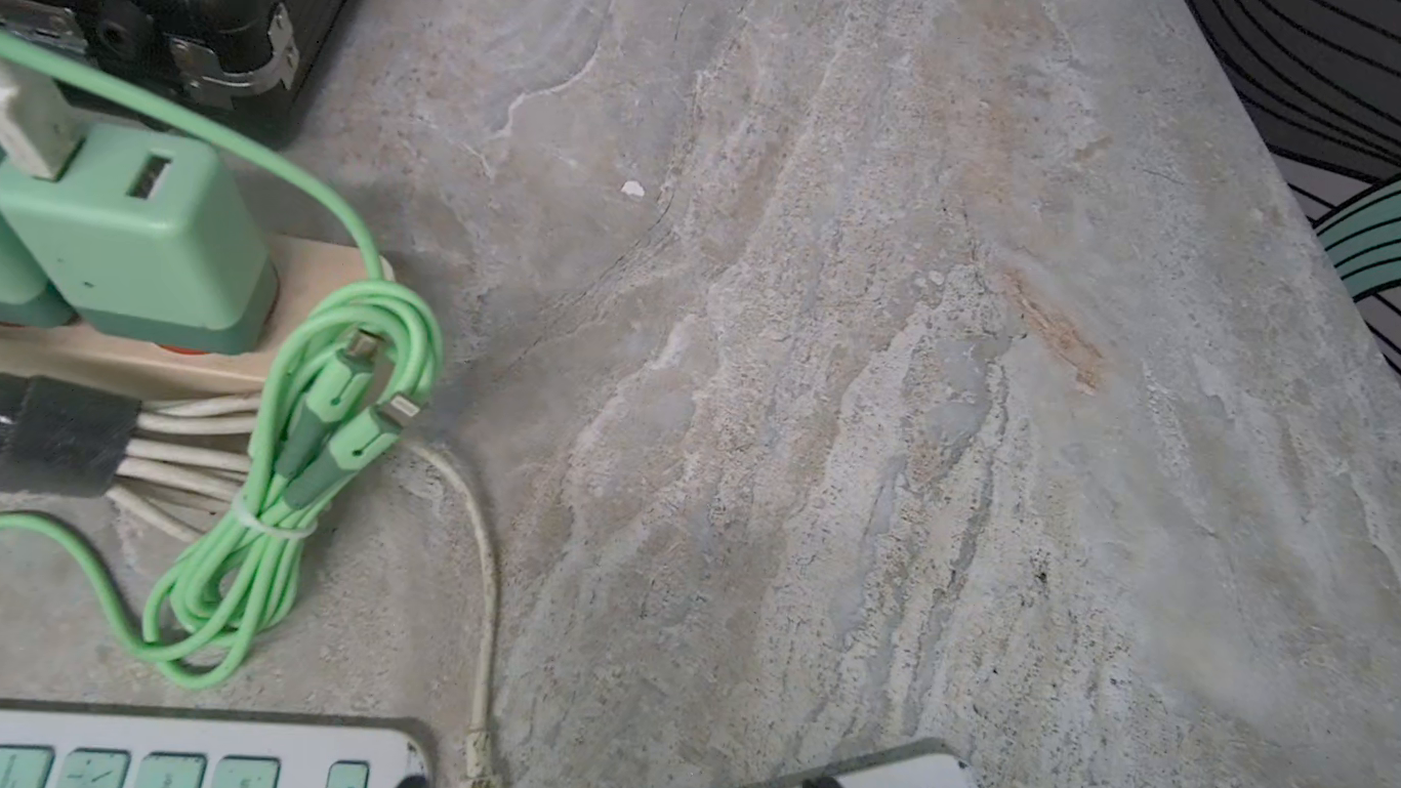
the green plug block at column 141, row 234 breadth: 2 inches.
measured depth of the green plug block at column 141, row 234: 6 inches.
